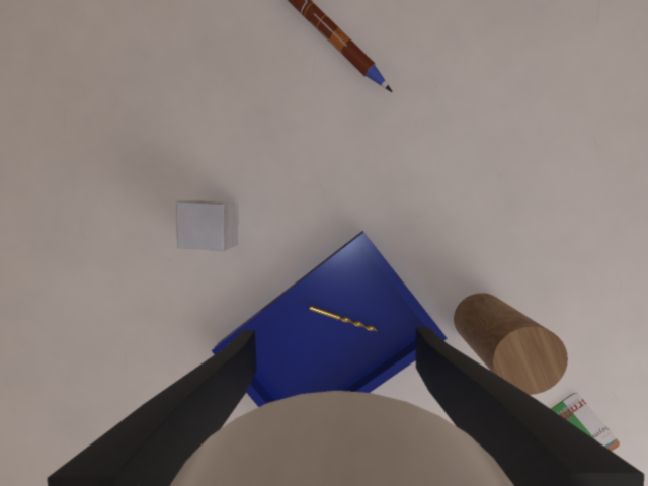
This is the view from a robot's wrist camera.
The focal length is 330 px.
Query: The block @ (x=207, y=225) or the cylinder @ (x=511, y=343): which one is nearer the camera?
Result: The cylinder.
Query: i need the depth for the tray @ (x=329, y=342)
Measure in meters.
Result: 0.246 m.
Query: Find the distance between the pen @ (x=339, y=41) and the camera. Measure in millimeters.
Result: 213 mm.
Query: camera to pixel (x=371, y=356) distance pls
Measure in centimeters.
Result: 24.5 cm.
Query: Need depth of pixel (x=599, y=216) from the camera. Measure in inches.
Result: 8.9 in.
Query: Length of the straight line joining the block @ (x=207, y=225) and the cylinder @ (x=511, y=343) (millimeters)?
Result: 190 mm.
